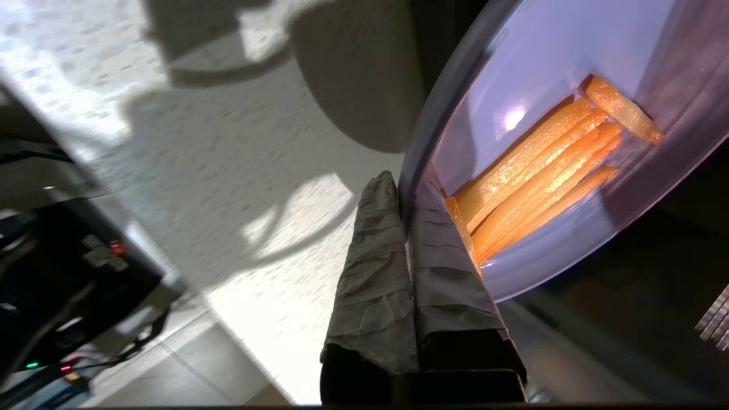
What depth does the camera see point (x=691, y=260) at? Roughly is fine. Use a full sentence.

The camera sees point (x=691, y=260) at a depth of 21 cm.

How much deeper does point (x=550, y=259) sit in the image than point (x=689, y=103)? Roughly is fine. Use a full sentence.

In this image, point (x=550, y=259) is behind point (x=689, y=103) by roughly 4 cm.

From the camera, how far is point (x=558, y=73)? Roughly is fine. Use a full sentence.

Point (x=558, y=73) is at a depth of 15 cm.

Depth of point (x=549, y=95) from the viewer? Roughly is fine. Use a full sentence.

In this image, the depth of point (x=549, y=95) is roughly 16 cm.

